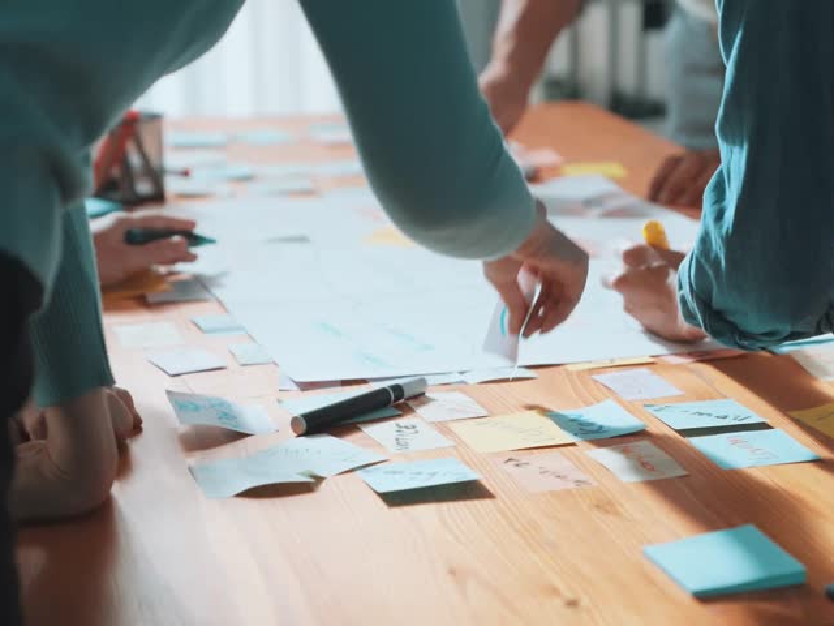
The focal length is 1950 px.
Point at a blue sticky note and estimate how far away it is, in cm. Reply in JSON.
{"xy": [727, 562], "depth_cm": 121.4}
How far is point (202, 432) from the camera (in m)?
1.391
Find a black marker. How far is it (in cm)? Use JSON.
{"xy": [356, 406], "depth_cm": 141.8}
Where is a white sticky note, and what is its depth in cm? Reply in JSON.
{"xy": [220, 414], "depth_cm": 141.4}
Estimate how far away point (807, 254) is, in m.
1.380
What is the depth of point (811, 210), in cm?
136.8
